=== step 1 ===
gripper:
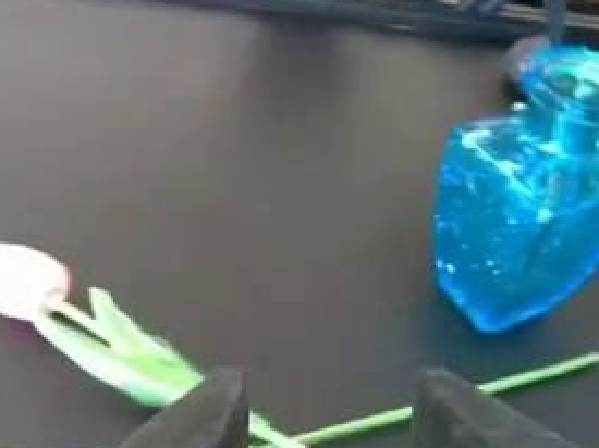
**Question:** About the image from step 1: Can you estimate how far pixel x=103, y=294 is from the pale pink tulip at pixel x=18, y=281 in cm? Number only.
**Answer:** 4.0

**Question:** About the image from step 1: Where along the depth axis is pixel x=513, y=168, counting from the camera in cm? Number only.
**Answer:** 29.0

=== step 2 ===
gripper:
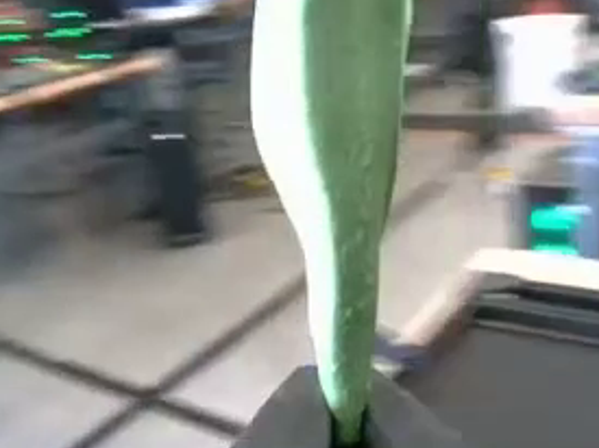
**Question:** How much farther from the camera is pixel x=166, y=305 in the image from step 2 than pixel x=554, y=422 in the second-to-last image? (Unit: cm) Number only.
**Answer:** 272.1

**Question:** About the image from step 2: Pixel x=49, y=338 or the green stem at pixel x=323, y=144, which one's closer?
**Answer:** green stem at pixel x=323, y=144

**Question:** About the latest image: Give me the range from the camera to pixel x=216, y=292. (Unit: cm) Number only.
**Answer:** 310.6

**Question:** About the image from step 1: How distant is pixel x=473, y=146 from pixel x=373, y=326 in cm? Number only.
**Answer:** 9.8

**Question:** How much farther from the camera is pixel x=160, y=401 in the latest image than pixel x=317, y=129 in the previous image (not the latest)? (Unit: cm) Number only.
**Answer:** 188.0

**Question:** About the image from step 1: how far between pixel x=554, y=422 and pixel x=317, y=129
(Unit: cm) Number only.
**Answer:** 23.4

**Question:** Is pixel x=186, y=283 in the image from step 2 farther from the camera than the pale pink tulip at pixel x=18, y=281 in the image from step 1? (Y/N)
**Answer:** Y.

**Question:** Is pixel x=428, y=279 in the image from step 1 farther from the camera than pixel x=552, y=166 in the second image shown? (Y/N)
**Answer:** N.

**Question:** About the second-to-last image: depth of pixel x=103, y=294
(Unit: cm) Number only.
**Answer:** 33.2

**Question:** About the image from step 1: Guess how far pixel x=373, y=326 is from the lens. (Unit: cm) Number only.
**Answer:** 34.0

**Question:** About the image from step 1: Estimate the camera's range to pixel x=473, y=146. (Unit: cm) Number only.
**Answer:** 30.2

